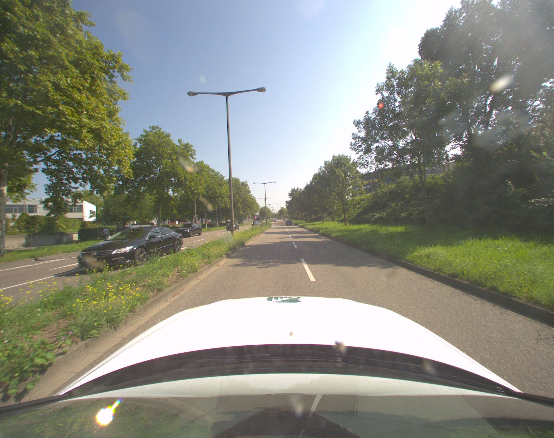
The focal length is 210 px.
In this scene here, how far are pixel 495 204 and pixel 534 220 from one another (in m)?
2.18

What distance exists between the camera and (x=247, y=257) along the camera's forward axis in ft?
27.9

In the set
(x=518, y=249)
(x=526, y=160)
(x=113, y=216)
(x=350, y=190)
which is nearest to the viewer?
(x=518, y=249)

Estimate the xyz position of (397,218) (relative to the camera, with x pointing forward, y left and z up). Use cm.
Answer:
(1942, -1087, -5)

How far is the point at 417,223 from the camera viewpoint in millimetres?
16073

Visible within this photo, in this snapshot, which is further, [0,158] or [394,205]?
[394,205]

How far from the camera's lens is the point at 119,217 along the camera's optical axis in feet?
125

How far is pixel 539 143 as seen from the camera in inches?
369

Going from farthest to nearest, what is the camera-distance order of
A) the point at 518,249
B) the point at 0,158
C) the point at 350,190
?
the point at 350,190 > the point at 0,158 > the point at 518,249

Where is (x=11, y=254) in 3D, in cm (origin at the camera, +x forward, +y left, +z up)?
(1172, 1524, -204)

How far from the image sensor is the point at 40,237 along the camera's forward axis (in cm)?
2067

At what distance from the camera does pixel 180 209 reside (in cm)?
4151

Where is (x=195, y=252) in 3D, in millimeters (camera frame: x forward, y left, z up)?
(7748, 3189, -1297)

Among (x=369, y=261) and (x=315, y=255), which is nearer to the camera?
(x=369, y=261)

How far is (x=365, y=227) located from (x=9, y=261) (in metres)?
23.6

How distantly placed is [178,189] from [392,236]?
22.5 metres

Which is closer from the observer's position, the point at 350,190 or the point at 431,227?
the point at 431,227

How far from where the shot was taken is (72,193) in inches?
632

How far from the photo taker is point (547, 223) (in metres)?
7.63

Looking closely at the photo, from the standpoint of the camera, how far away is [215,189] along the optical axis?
127ft

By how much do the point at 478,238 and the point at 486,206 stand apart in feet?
13.9

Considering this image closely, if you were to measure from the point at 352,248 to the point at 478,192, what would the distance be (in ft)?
28.9

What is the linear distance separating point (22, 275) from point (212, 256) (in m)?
6.54
